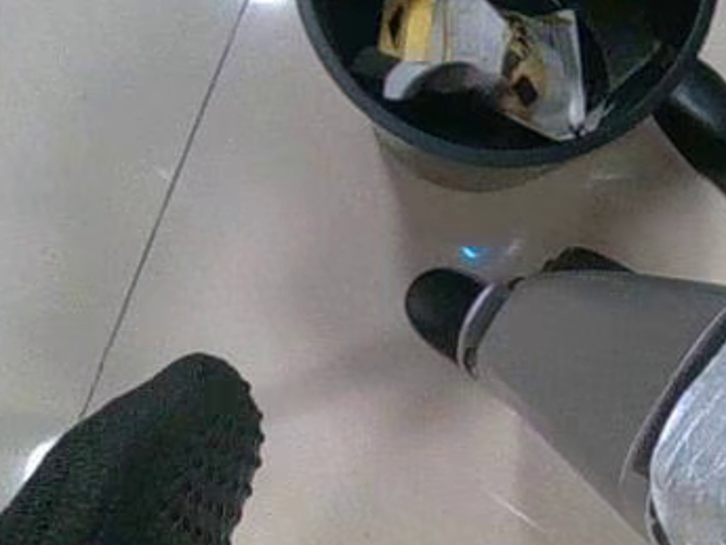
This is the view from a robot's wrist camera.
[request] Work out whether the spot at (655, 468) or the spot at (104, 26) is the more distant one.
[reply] spot at (104, 26)
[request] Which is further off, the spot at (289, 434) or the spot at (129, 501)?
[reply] spot at (289, 434)
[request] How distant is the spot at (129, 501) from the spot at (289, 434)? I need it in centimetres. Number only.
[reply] 62.8
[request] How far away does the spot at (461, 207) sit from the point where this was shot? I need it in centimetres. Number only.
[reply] 69.3
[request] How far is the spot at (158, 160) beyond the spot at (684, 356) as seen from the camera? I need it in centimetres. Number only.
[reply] 50.5
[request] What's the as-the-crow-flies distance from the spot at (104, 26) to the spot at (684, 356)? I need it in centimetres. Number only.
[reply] 62.8
